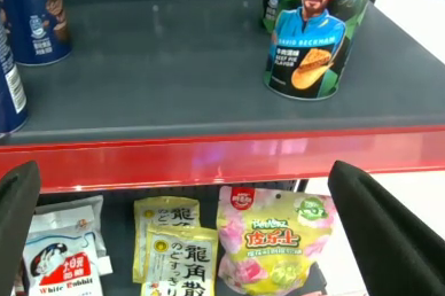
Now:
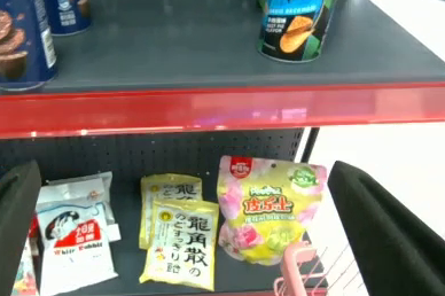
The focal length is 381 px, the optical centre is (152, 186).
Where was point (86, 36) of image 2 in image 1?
[65, 65]
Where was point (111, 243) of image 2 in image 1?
[102, 278]
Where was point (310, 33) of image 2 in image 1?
[327, 68]
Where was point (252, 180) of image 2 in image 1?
[255, 212]
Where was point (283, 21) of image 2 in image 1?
[296, 53]
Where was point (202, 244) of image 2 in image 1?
[201, 278]
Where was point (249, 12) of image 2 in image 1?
[252, 33]
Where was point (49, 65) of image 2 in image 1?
[18, 111]
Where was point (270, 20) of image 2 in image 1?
[279, 51]
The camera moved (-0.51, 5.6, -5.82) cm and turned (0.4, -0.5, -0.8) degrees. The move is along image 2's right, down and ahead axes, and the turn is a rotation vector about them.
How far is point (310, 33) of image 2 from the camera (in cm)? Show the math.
Match in image 1: (327, 68)
Lens distortion: small
With the camera's turn undone = (327, 68) rotated by (-0.4, 0.5, 0.8) degrees = (332, 73)
Shift in y = 73 − 33 = 40 px
Pixels from centre = 73 − 186 = -113 px
Depth = (focal length × move down − pixels from centre × move ahead) / shift = (381 × 5.6 − (-113) × (-5.82)) / 40 = (2133.6 − 657.66) / 40 = 1475.94 / 40 = 36.9 cm
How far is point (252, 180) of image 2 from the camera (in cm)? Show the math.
Match in image 1: (255, 212)
Lens distortion: small
With the camera's turn undone = (255, 212) rotated by (-0.4, 0.5, 0.8) degrees = (258, 216)
Shift in y = 216 − 180 = 36 px
Pixels from centre = 216 − 186 = 30 px
Depth = (focal length × move down − pixels from centre × move ahead) / shift = (381 × 5.6 − 30 × (-5.82)) / 36 = (2133.6 − (-174.6)) / 36 = 2308.2 / 36 = 64.1 cm
